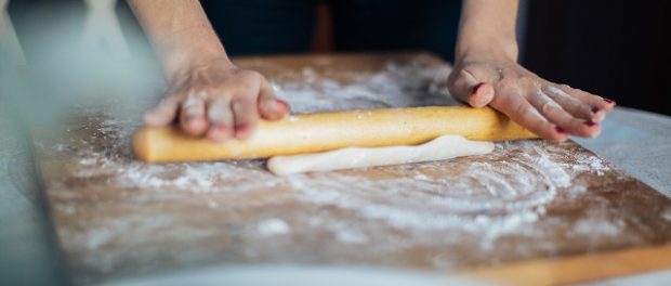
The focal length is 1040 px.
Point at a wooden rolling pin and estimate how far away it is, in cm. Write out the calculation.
Position in the image: (331, 132)
Edge pixels: (133, 145), (536, 135)
Apparent size = sqrt((536 - 133)**2 + (145 - 135)**2) = 403 px
Physical size ~ 39.5 cm
Distance from the camera = focal length * physical size / apparent size = 1040 * 39.5 / 403 = 101.9 cm
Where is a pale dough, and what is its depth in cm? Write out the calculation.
Position in the image: (380, 155)
Edge pixels: (267, 166), (492, 144)
Apparent size = sqrt((492 - 267)**2 + (166 - 144)**2) = 226 px
Physical size ~ 22.1 cm
Distance from the camera = focal length * physical size / apparent size = 1040 * 22.1 / 226 = 101.7 cm
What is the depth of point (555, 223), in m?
0.908
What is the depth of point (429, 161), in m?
1.032
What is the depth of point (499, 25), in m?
1.254
